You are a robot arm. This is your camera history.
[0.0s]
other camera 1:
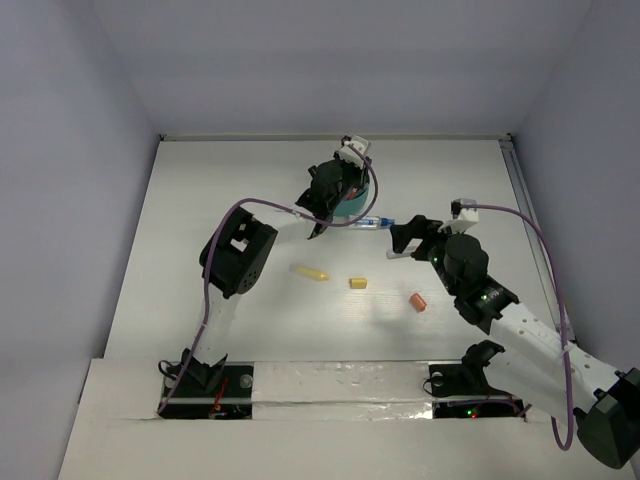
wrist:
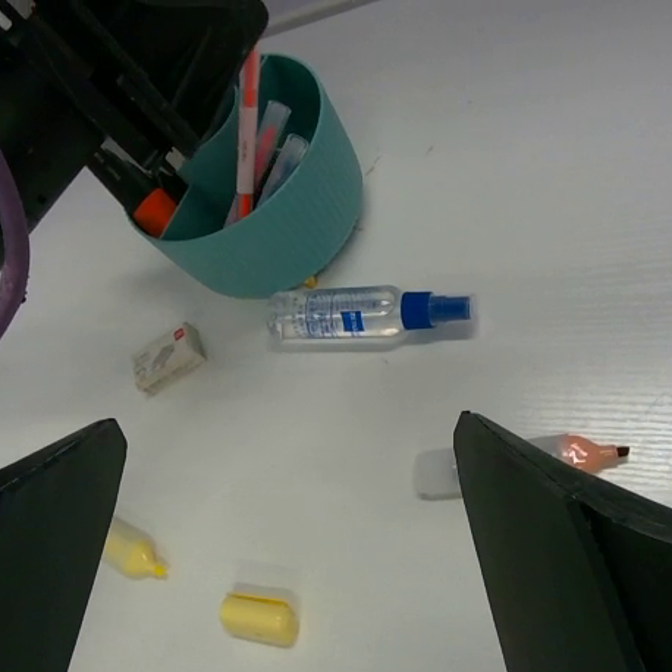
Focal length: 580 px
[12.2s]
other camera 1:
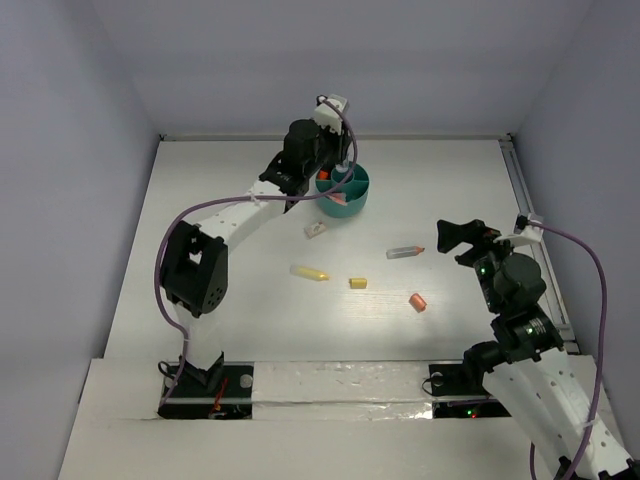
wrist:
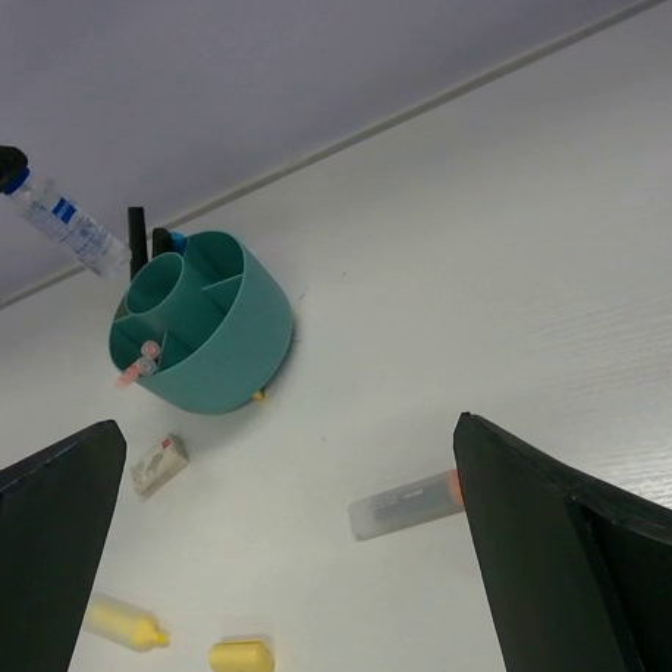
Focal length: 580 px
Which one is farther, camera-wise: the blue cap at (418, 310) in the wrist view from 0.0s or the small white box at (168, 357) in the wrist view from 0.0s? small white box
